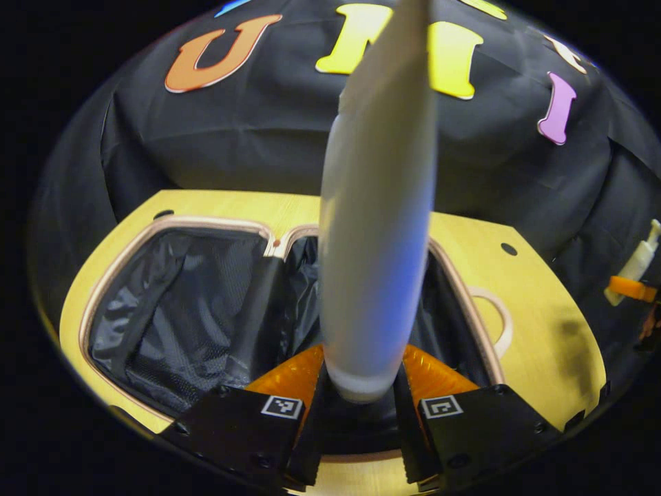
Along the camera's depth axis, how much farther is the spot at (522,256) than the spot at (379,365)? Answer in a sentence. Measured from the camera, the spot at (522,256) sits behind the spot at (379,365) by 315 mm.
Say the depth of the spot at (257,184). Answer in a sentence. Seen from the camera, the spot at (257,184) lies at a depth of 481 mm.
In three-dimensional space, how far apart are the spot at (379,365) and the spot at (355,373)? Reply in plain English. Straight-line distance, the spot at (379,365) to the spot at (355,373): 12 mm.
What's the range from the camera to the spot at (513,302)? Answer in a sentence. The z-distance from the camera to the spot at (513,302) is 284 mm.
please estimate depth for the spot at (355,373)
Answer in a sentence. The camera is separated from the spot at (355,373) by 83 mm.
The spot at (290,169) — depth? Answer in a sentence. The camera sees the spot at (290,169) at a depth of 451 mm.
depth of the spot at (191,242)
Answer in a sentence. From where the picture was taken, the spot at (191,242) is about 273 mm away.
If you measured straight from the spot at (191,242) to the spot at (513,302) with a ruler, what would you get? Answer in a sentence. The vector from the spot at (191,242) to the spot at (513,302) has a length of 552 mm.
